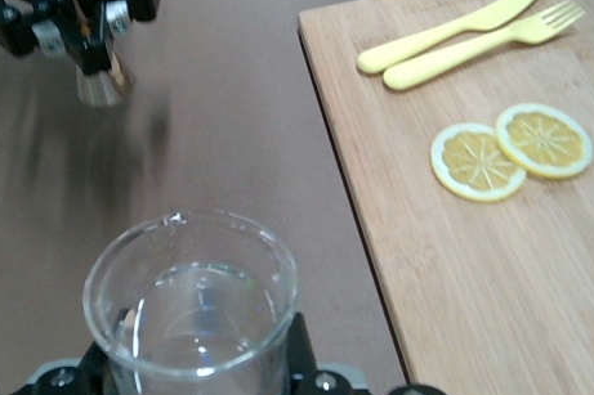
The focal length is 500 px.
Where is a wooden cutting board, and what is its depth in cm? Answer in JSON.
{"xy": [518, 297], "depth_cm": 26.9}
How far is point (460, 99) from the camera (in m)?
0.349
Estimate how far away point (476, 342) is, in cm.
25.9
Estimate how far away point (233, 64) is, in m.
0.424
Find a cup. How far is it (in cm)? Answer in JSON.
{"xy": [190, 300], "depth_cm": 16.5}
